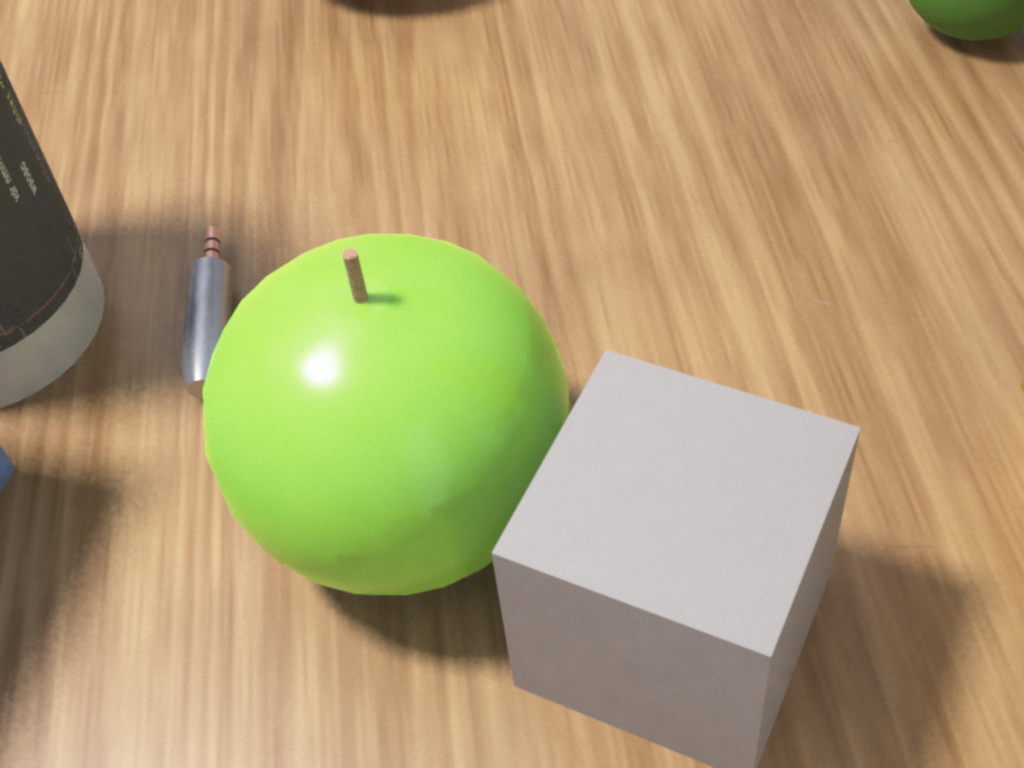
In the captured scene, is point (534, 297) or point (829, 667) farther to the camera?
point (534, 297)

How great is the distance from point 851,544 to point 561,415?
6.3cm

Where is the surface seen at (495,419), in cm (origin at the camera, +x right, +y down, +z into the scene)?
(-0.3, 0.6, 20.8)

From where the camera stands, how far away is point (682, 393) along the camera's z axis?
21.4cm

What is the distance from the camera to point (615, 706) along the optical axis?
0.715 feet

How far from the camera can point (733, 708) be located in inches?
7.85

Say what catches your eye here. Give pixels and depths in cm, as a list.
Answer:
- plug (205, 311): 28.2 cm

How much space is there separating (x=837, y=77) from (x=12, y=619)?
0.756 feet

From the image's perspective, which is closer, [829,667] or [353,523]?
[353,523]

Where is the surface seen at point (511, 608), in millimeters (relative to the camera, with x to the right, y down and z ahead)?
(0, 36, 208)

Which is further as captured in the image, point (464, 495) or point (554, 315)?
point (554, 315)

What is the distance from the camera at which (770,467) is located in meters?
0.203

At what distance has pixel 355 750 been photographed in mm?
225

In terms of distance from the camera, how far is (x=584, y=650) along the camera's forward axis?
20.8cm

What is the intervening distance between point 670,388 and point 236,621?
0.093 metres

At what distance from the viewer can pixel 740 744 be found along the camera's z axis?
0.207 meters

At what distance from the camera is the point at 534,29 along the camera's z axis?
35.4cm

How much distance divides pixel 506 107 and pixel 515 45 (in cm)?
2.6
